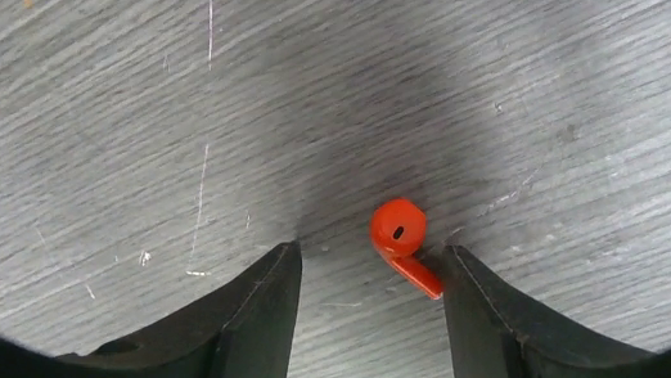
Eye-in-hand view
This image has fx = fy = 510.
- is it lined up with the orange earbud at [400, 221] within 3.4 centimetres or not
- Yes.
